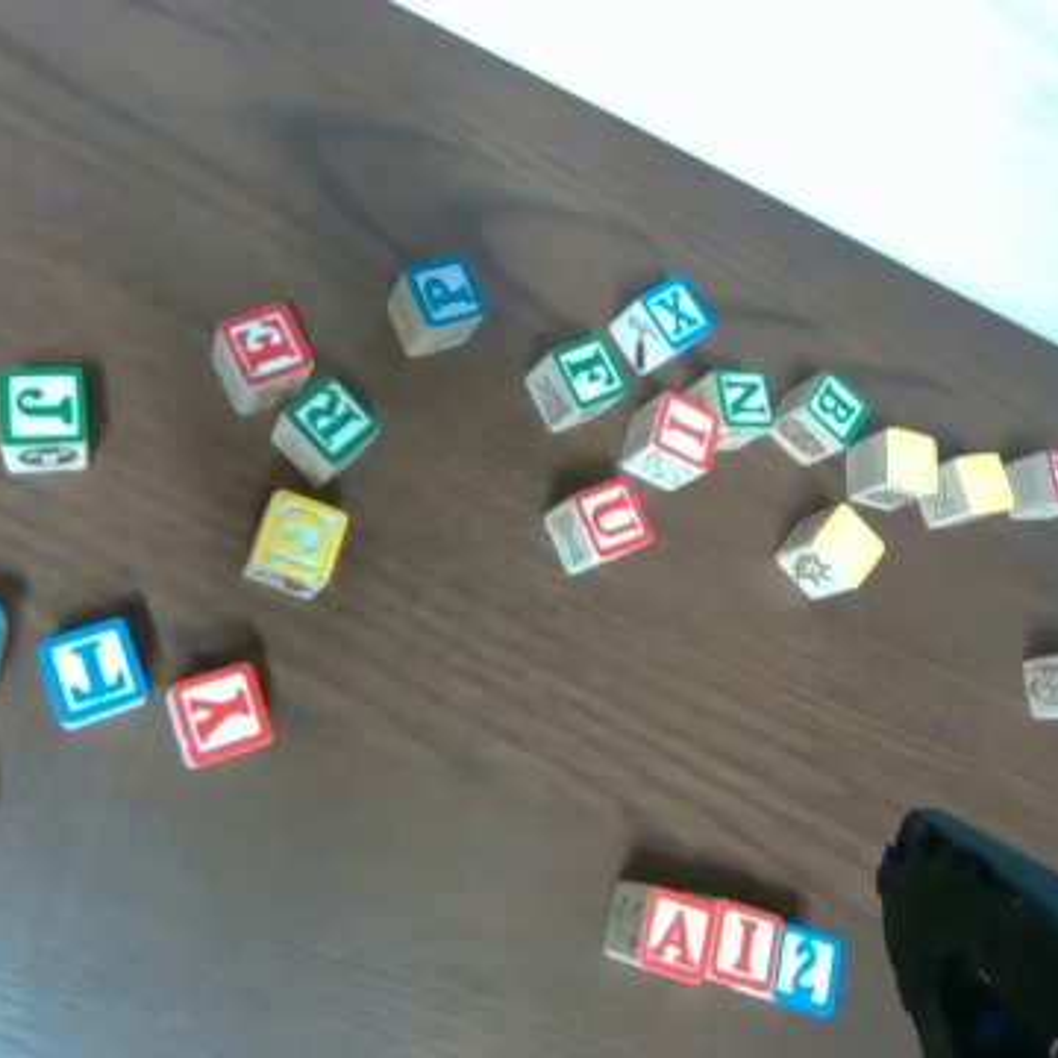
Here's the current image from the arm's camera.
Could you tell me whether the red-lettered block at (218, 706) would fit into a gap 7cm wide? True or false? true
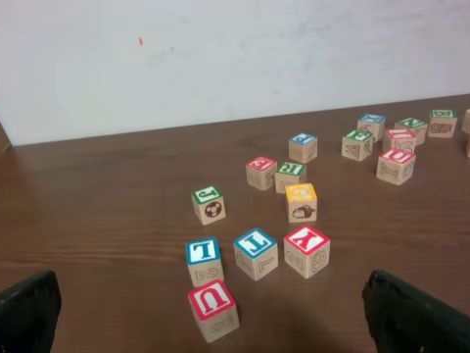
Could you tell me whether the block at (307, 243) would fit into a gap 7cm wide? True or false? true
